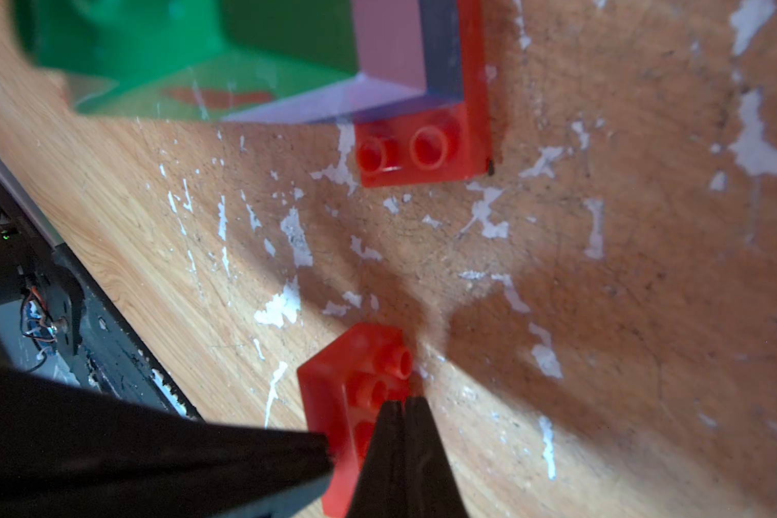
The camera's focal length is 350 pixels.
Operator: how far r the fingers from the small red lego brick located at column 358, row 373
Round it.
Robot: 2 centimeters
